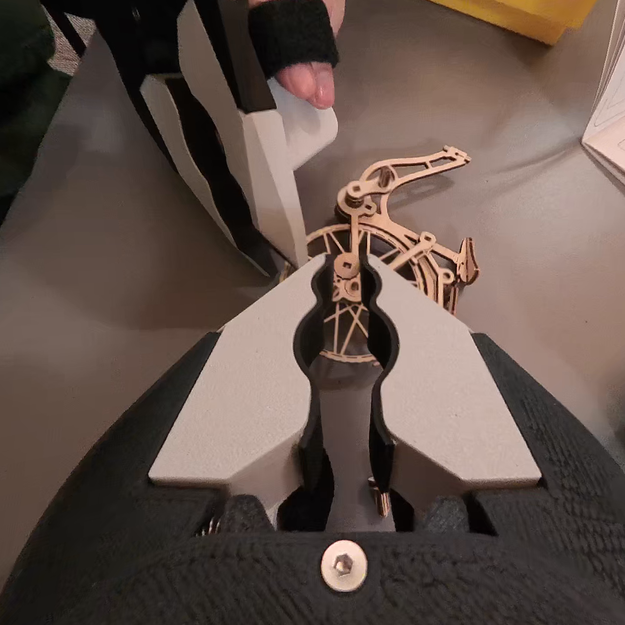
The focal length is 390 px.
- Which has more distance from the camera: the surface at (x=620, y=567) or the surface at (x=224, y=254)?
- It's the surface at (x=224, y=254).
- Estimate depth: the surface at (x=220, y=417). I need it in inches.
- 3.1 inches or so.
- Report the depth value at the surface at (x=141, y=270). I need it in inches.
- The depth is 8.0 inches.
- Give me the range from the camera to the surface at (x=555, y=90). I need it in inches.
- Close to 8.7 inches.
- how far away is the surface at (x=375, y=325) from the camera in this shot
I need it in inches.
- The surface at (x=375, y=325) sits about 4.1 inches away.
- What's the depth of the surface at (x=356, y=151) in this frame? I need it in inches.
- About 8.6 inches from the camera.
